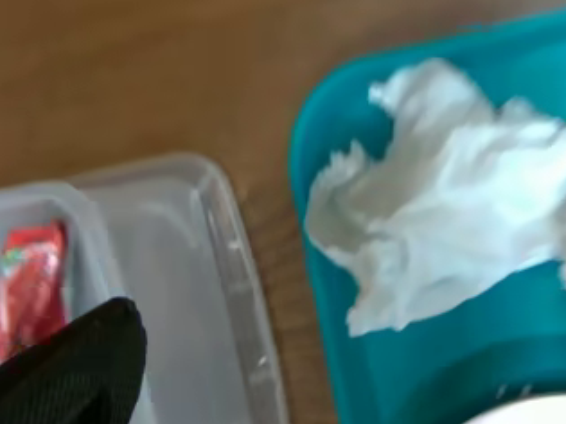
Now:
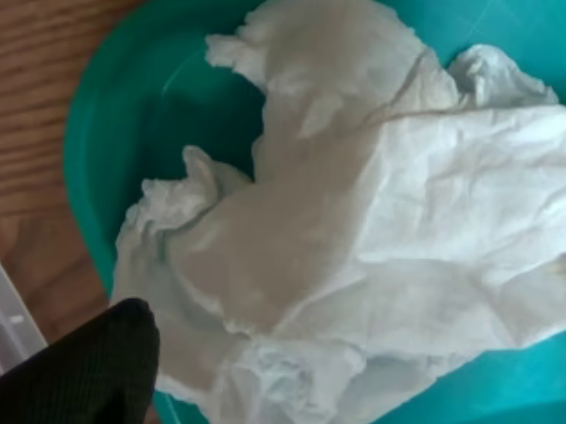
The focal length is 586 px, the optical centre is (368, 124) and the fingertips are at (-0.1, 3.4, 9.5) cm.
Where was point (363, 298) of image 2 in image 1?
[437, 213]
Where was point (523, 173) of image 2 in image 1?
[523, 151]
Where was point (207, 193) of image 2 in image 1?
[360, 165]
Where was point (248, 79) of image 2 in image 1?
[387, 111]
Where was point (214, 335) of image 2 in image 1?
[359, 234]
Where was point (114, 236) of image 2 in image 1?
[309, 186]
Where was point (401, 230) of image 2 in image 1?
[460, 178]
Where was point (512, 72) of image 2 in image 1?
[529, 112]
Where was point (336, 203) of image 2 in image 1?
[427, 163]
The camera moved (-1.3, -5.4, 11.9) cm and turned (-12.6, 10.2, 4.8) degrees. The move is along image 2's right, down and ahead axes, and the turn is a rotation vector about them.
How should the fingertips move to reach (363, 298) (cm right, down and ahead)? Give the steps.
In image 1: (437, 213)
Lens distortion: small
With the camera's turn undone = (437, 213) rotated by (12.6, -10.2, -4.8) degrees = (334, 81)
Parallax in y = 81 - 298 = -217 px
Pixels from centre = 81 - 124 = -43 px
Depth = (focal length * move down - pixels from centre * move ahead) / parallax = (586 * (-5.4) - (-43) * 11.9) / (-217) = (-3164.4 - (-511.7)) / (-217) = -2652.7 / (-217) = 12.2 cm
Right of the camera = (x - centre x) * depth / focal length = (363 - 368) * 12.2 / 586 = -0.1 cm
Down from the camera = (y - centre y) * depth / focal length = (298 - 124) * 12.2 / 586 = 3.6 cm
From the fingertips = (right, down, depth) - fingertips = (-0.1, 3.6, 12.2) - (-0.1, 3.4, 9.5) = (0.0, 0.2, 2.7) cm
If I closed now, would that point be between the fingertips? no
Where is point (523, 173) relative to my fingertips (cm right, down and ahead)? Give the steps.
In image 1: (523, 151)
Lens distortion: small
With the camera's turn undone = (523, 151) rotated by (12.6, -10.2, -4.8) degrees = (413, 13)
Parallax in y = 13 - 173 = -160 px
Pixels from centre = 13 - 124 = -111 px
Depth = (focal length * move down - pixels from centre * move ahead) / parallax = (586 * (-5.4) - (-111) * 11.9) / (-160) = (-3164.4 - (-1320.9)) / (-160) = -1843.5 / (-160) = 11.5 cm
Right of the camera = (x - centre x) * depth / focal length = (523 - 368) * 11.5 / 586 = 3.0 cm
Down from the camera = (y - centre y) * depth / focal length = (173 - 124) * 11.5 / 586 = 1.0 cm
From the fingertips = (right, down, depth) - fingertips = (3.0, 1.0, 11.5) - (-0.1, 3.4, 9.5) = (3.1, -2.4, 2.0) cm
If I closed now, would that point be between the fingertips? no
